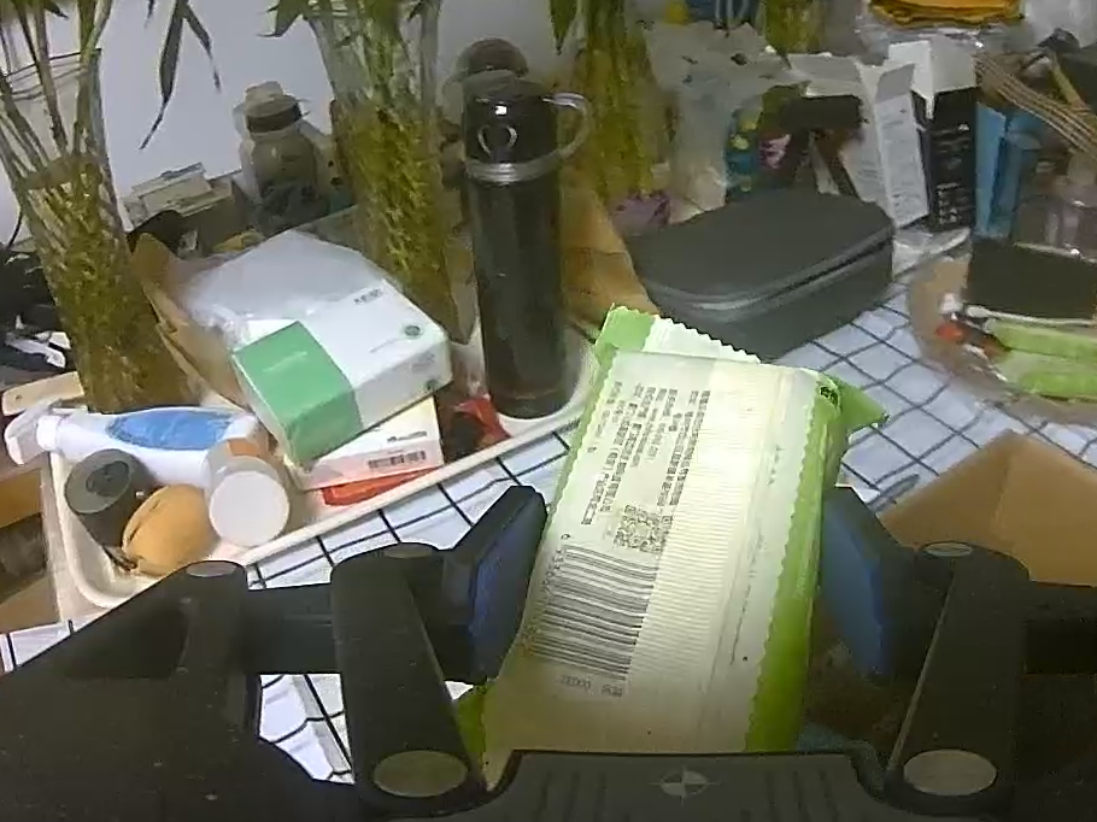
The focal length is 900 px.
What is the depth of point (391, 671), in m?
0.071
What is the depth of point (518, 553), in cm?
12.5
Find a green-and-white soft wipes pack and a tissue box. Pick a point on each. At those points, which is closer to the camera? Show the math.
Green-and-white soft wipes pack: at (666, 616), depth ≈ 12.6 cm
Tissue box: at (338, 371), depth ≈ 55.6 cm
Comparison: 12.6 < 55.6
Closer: green-and-white soft wipes pack
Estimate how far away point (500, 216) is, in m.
0.577
